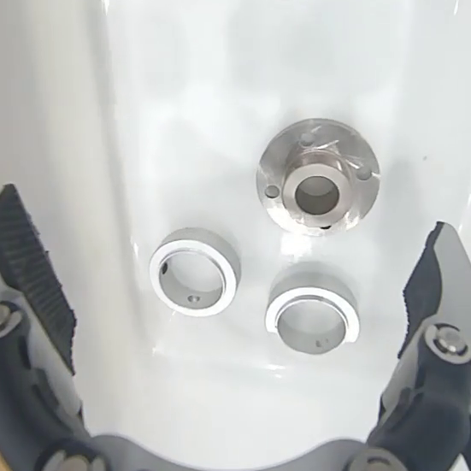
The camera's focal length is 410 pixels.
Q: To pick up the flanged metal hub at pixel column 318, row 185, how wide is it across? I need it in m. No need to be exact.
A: 0.06 m.
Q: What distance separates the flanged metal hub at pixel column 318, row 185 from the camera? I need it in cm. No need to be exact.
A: 18 cm.
